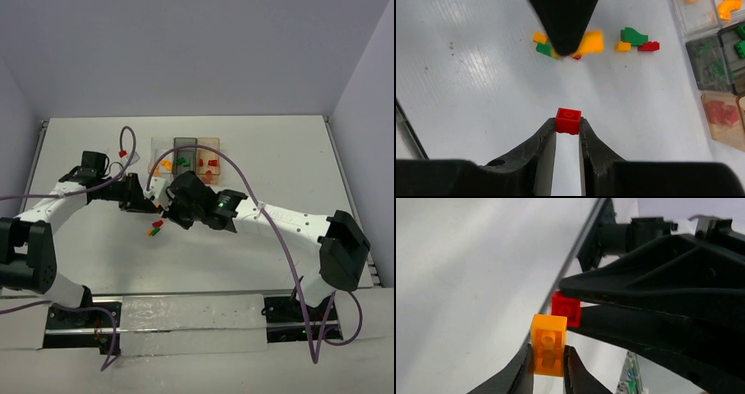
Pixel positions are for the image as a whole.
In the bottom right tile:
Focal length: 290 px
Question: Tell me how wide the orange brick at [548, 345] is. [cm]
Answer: 1.6 centimetres.

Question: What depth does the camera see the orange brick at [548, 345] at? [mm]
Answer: 141 millimetres.

